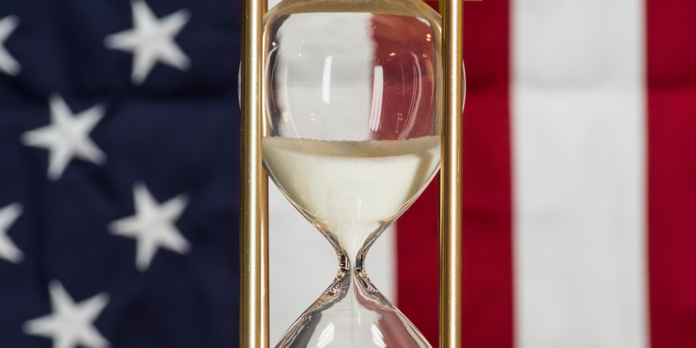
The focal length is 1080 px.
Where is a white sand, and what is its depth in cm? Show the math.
Pixel: (352, 181)
Edge pixels: (276, 181), (431, 177)
Size in pixels = sqrt((431 - 276)**2 + (181 - 177)**2) = 155 px
True size ~ 6.0 cm
Depth = focal length * true size / size in pixels = 1080 * 6.0 / 155 = 41.8 cm
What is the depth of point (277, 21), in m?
0.413
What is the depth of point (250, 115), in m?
0.397
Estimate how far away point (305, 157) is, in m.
0.417
